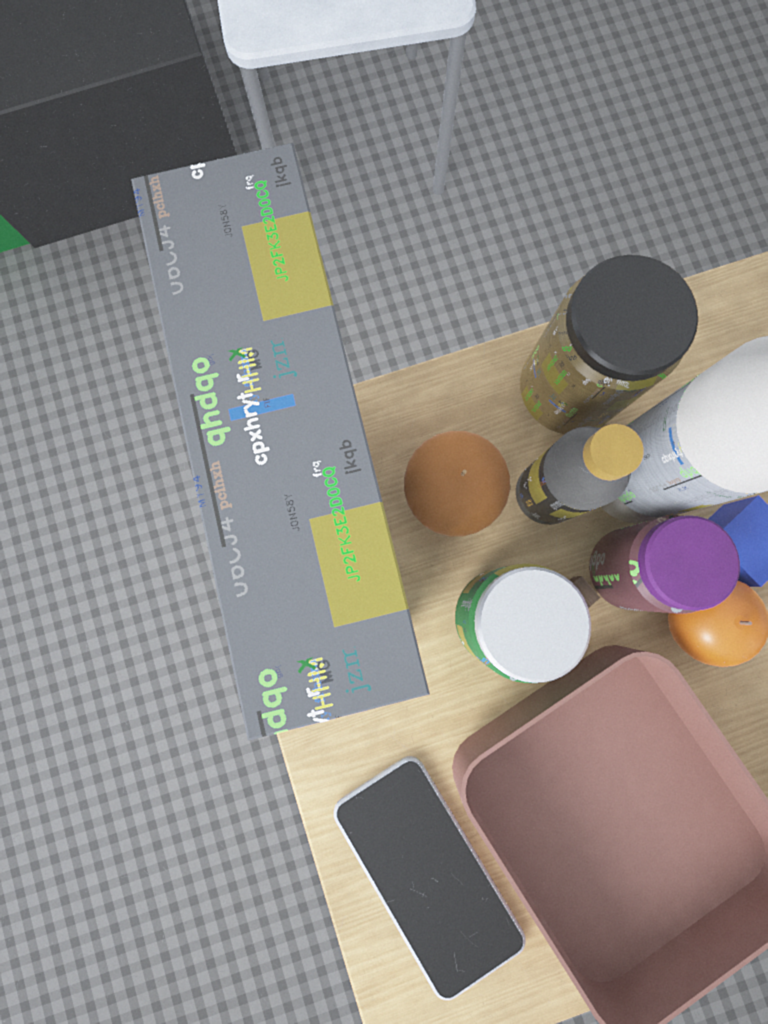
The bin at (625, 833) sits 45.1 cm from the camera.
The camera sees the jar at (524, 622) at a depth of 37.2 cm.
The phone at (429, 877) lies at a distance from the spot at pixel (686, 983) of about 17.8 cm.
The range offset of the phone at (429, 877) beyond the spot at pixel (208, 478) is 24.5 cm.
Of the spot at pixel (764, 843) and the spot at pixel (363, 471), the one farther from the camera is the spot at pixel (764, 843).
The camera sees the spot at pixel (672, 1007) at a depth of 39.1 cm.
